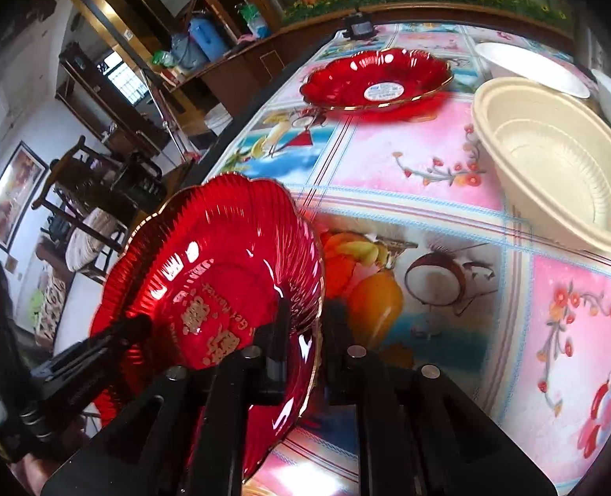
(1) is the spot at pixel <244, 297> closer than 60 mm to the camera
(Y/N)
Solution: N
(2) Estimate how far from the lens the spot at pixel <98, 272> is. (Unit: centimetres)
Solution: 113.7 cm
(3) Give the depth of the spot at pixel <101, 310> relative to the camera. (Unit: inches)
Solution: 5.8 in
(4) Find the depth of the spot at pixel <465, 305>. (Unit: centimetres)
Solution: 10.0 cm
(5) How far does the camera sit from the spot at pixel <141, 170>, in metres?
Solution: 0.799 m
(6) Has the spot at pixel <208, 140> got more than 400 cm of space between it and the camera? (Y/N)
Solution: N
